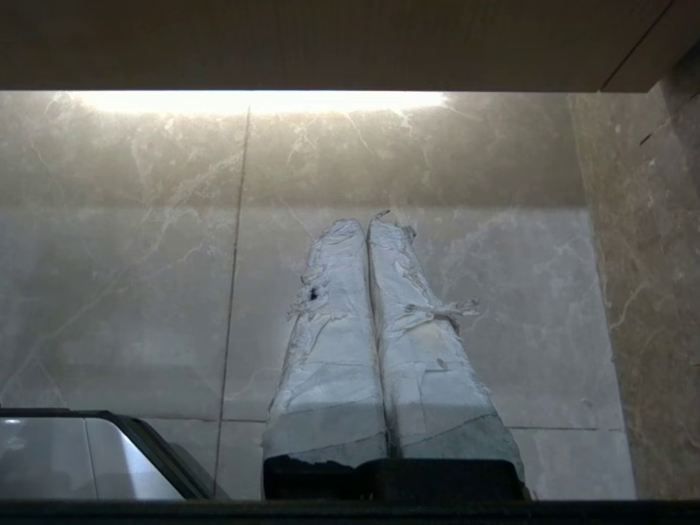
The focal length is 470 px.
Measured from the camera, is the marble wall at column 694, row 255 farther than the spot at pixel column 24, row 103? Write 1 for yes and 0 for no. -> 0
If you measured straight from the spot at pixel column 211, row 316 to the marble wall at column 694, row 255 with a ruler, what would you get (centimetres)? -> Close to 62.2 cm.
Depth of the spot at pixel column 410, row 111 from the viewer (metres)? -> It's 0.844 m away.
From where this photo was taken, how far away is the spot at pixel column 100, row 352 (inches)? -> Approximately 26.9 in.
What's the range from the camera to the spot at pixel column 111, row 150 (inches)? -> The depth is 31.3 in.
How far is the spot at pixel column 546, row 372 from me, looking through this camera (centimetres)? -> The camera is 72.5 cm from the spot at pixel column 546, row 372.
